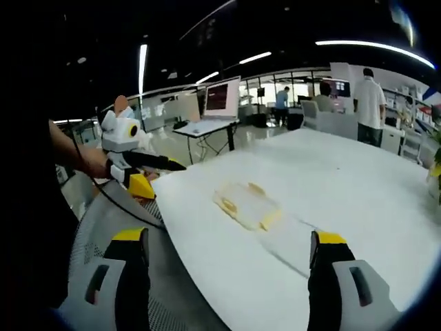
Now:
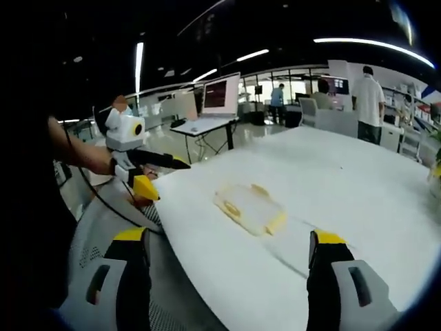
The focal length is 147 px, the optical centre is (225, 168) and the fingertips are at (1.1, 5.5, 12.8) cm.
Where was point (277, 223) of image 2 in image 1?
[272, 219]
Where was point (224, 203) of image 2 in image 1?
[222, 201]
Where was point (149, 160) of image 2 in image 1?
[144, 162]
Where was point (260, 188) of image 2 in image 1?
[256, 187]
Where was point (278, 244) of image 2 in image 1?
[274, 240]
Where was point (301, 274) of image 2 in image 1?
[296, 269]
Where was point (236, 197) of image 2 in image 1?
[234, 195]
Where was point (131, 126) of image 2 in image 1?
[126, 128]
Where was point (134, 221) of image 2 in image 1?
[138, 216]
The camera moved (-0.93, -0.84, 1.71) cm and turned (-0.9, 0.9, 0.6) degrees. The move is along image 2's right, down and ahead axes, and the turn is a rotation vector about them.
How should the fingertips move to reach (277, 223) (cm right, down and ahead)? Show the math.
Same point in image 1: (272, 219)
Lens distortion: small
Corrected for the turn = (272, 219) rotated by (0.9, -0.9, -0.6) degrees = (270, 216)
Parallax in x = 270 - 277 = -7 px, too small to triangulate
Depth by eye ≈ 28.8 cm
Right of the camera ≈ 11.1 cm
Down from the camera ≈ 12.0 cm
From the fingertips = (right, down, depth) - fingertips = (11.1, 12.0, 28.8) - (1.1, 5.5, 12.8) = (10.0, 6.5, 16.0) cm
Between the fingers? no
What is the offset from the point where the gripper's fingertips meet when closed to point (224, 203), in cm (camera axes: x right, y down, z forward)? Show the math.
Same point in image 1: (222, 201)
Lens distortion: small
Corrected for the turn = (222, 201) rotated by (0.9, -0.9, -0.6) degrees = (220, 199)
Parallax in x = 220 - 224 = -4 px, too small to triangulate
Depth by eye ≈ 34.4 cm
Right of the camera ≈ -0.4 cm
Down from the camera ≈ 8.5 cm
From the fingertips = (right, down, depth) - fingertips = (-0.4, 8.5, 34.4) - (1.1, 5.5, 12.8) = (-1.5, 3.0, 21.6) cm
Between the fingers? no
